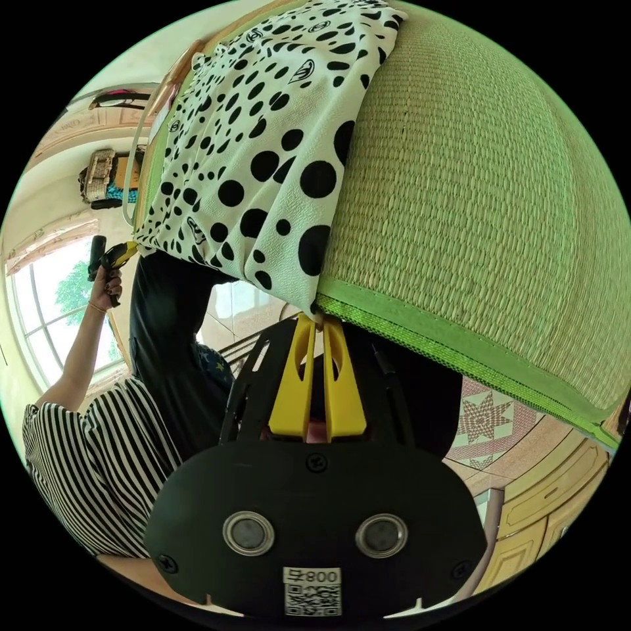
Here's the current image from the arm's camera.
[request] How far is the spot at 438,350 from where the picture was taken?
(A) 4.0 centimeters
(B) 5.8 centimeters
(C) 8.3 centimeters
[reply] C
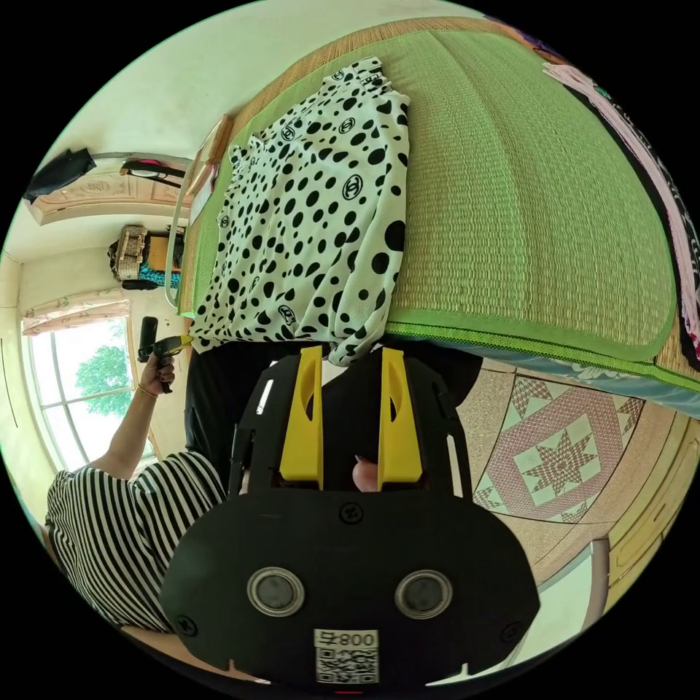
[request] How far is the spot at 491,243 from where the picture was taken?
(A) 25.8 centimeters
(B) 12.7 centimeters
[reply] B
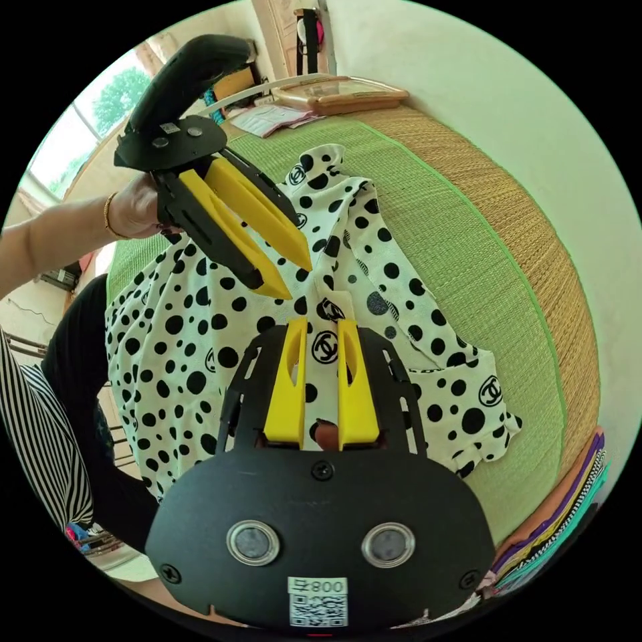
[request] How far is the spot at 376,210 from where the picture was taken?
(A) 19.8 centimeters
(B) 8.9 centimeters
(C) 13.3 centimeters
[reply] A
